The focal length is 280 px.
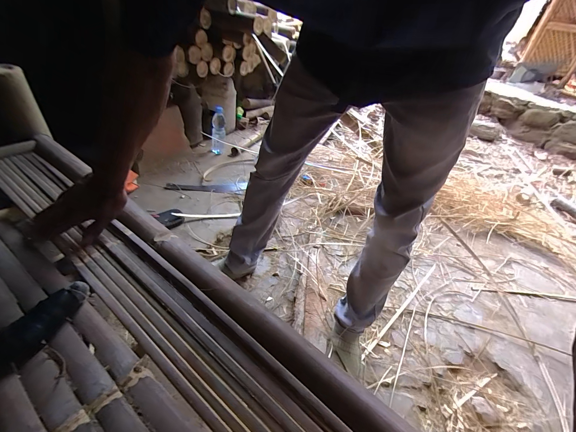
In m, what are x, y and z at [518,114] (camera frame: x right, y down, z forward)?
(1.751, -0.773, 2.122)

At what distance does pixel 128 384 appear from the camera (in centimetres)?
32.2

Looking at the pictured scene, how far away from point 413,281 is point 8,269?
1074 millimetres

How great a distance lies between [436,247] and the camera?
1164 millimetres

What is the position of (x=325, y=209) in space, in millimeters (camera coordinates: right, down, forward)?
(161, -27, 1190)

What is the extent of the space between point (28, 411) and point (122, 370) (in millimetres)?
86

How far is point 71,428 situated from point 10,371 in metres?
0.105

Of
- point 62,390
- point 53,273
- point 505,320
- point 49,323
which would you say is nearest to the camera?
point 62,390

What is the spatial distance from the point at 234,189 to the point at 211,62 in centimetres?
56.5

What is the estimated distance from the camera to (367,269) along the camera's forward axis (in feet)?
2.178

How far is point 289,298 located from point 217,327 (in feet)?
1.593

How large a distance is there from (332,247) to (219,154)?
72.5cm

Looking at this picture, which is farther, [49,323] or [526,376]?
[526,376]

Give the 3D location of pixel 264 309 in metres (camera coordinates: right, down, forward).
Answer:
(-0.038, 0.155, 0.464)

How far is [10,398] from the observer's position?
0.299 m

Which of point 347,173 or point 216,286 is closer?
point 216,286

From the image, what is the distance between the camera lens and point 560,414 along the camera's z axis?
0.717 m

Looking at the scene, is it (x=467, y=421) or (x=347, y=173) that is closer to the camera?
(x=467, y=421)

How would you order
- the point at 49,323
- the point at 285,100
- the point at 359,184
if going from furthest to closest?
the point at 359,184 > the point at 285,100 > the point at 49,323

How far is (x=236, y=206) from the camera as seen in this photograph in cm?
113.6

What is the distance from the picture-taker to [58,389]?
1.019ft

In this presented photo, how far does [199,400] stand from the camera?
34.6 centimetres

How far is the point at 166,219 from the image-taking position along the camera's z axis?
38.47 inches
